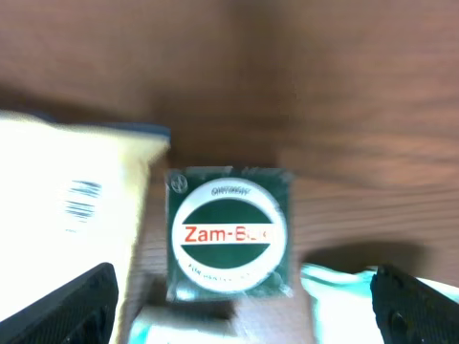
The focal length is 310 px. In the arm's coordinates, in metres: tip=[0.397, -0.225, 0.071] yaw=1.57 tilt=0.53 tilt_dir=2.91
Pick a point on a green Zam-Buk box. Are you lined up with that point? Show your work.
Green Zam-Buk box: at (228, 234)
Spot straight below the gripper: (225, 251)
Error right in the picture: about 0.001 m
Error up in the picture: about 0.008 m
Picture right, in the arm's axes = (cos(yaw), sin(yaw)) = (cos(1.57), sin(1.57)) = (0.001, 1.000)
Picture up, in the arm's axes = (-sin(yaw), cos(yaw)) = (-1.000, 0.001)
Move = error right * picture right + error up * picture up = 0.001 * (0.001, 1.000) + 0.008 * (-1.000, 0.001) = (-0.008, 0.001) m
New position = tip + move = (0.397, -0.225) + (-0.008, 0.001) = (0.389, -0.224) m
Length of the move = sqrt((-0.008)^2 + 0.001^2) = 0.008 m
Lined up (within 0.02 m)? 0.008 < 0.02, so yes
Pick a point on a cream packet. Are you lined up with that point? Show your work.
Cream packet: at (30, 210)
Spot straight below the gripper: (225, 251)
Error right in the picture: about -0.080 m
Error up in the picture: about 0.020 m
Picture right, in the arm's axes = (cos(yaw), sin(yaw)) = (cos(1.57), sin(1.57)) = (0.001, 1.000)
Picture up, in the arm's axes = (-sin(yaw), cos(yaw)) = (-1.000, 0.001)
Move = error right * picture right + error up * picture up = -0.080 * (0.001, 1.000) + 0.020 * (-1.000, 0.001) = (-0.020, -0.080) m
New position = tip + move = (0.397, -0.225) + (-0.020, -0.080) = (0.377, -0.305) m
Length of the move = sqrt((-0.020)^2 + (-0.080)^2) = 0.082 m
Lined up (within 0.02 m)? 0.082 >= 0.02, so no
